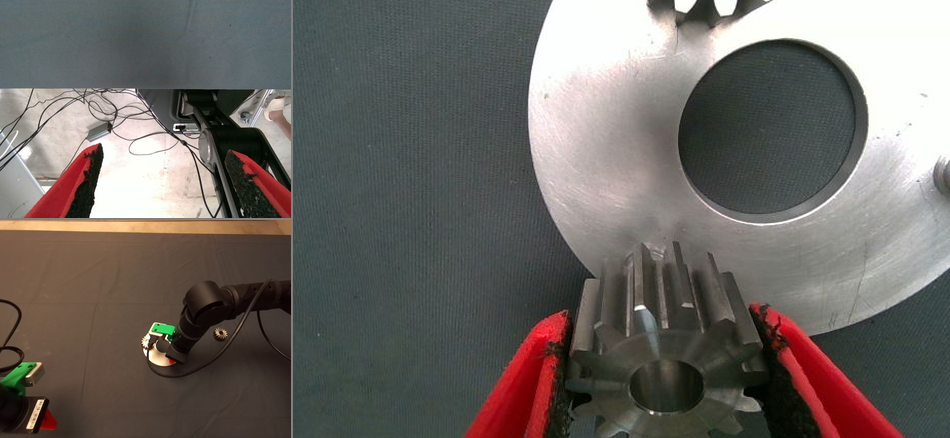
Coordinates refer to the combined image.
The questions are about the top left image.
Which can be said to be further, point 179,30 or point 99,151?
point 179,30

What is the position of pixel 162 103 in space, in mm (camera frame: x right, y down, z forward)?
(73, -38, 938)

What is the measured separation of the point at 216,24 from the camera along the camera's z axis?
18.3cm

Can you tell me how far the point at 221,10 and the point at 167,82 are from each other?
9.4 cm

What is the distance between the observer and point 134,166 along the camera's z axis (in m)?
1.804

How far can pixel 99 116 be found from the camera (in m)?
1.402

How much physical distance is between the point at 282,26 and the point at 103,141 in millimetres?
1532

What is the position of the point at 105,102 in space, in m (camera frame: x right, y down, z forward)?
(-0.320, -0.066, 1.317)

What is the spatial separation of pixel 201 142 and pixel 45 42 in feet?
1.726

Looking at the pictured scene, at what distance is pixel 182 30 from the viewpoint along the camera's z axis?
18.5 centimetres

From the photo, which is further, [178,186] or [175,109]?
[178,186]

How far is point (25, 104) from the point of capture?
51.44 inches

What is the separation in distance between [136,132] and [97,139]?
32.6cm

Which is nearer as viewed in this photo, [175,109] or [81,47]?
[81,47]

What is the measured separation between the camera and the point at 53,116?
1395mm

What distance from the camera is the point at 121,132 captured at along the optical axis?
1.511 m

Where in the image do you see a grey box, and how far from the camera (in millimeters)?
(99, 132), 1390 millimeters

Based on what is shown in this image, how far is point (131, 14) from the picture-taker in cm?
17.5
